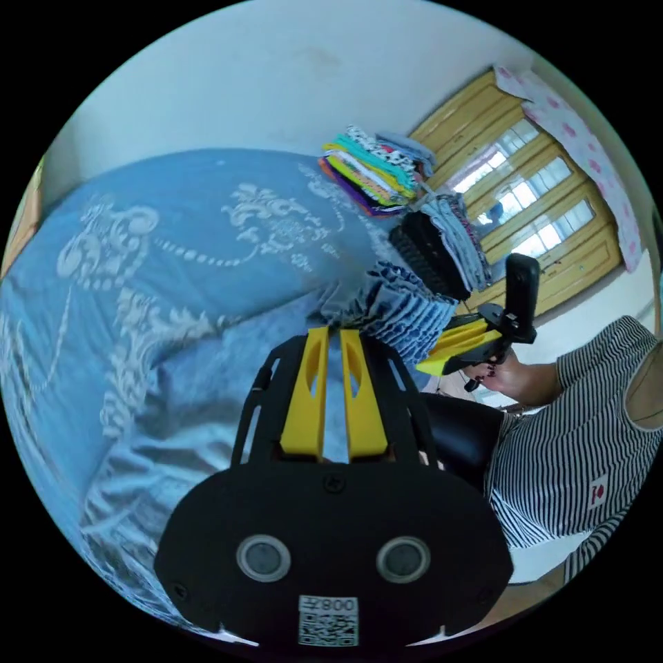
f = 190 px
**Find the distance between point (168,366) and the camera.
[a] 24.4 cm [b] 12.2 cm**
a

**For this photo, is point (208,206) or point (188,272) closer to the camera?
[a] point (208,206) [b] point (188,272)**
b

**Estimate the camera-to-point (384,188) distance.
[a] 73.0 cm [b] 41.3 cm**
a

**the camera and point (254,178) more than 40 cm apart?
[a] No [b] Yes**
b

